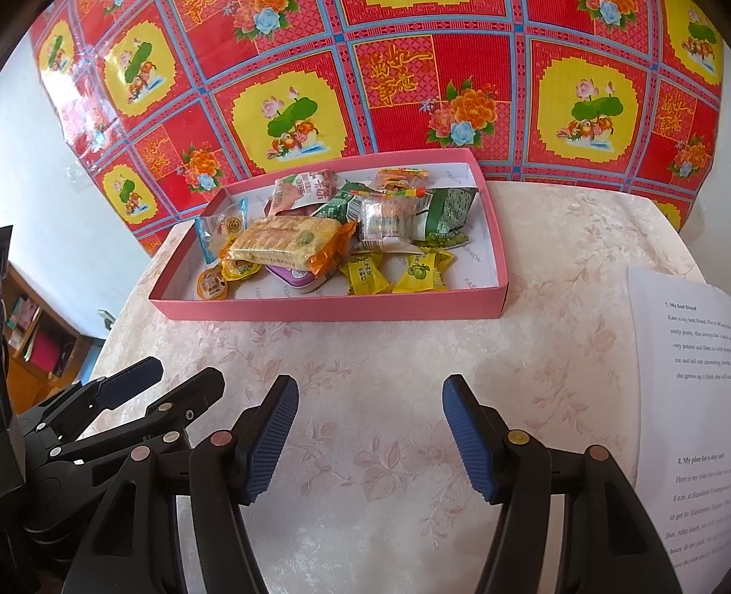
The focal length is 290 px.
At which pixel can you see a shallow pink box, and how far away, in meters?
(324,311), 0.178 meters

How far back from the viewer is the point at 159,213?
0.350 m

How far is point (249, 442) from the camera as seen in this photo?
0.072 m

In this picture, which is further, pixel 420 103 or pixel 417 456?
pixel 420 103

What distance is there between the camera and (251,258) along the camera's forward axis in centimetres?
20.4

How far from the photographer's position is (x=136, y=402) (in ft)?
0.601

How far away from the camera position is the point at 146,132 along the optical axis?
0.238 metres

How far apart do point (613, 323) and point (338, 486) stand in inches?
7.57

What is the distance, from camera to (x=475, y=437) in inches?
3.00

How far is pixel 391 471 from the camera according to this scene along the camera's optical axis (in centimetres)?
12.7

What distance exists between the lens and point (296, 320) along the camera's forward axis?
0.638ft

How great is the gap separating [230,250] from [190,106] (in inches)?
7.34

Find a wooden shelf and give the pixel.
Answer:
[33,332]

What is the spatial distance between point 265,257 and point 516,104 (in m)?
0.248

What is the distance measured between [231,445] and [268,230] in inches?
6.43

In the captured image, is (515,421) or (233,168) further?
(233,168)

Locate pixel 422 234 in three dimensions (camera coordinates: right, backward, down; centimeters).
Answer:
(3.8, -19.4, -4.2)

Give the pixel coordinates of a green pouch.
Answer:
(448, 211)

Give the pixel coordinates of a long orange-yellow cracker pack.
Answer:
(286, 242)

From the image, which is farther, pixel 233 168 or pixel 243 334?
pixel 233 168

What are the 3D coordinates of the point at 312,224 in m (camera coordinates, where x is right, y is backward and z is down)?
(-0.036, -0.192, -0.049)
